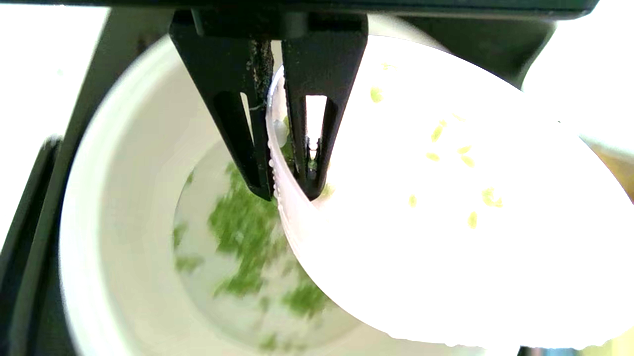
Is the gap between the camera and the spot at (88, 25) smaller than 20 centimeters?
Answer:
No.
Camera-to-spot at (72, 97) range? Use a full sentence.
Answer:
From where the picture was taken, the spot at (72, 97) is about 30.6 centimeters away.
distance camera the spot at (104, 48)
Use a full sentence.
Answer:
In camera coordinates, the spot at (104, 48) has a depth of 31.8 centimeters.
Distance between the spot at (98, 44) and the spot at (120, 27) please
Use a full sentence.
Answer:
Going straight from the spot at (98, 44) to the spot at (120, 27) covers 2.7 centimeters.
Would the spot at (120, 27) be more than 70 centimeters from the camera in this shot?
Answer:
No.
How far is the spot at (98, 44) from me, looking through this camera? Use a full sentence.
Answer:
In this image, the depth of the spot at (98, 44) is roughly 31.7 centimeters.
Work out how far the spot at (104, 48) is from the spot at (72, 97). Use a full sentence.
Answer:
From the spot at (104, 48) to the spot at (72, 97) it is 5.8 centimeters.
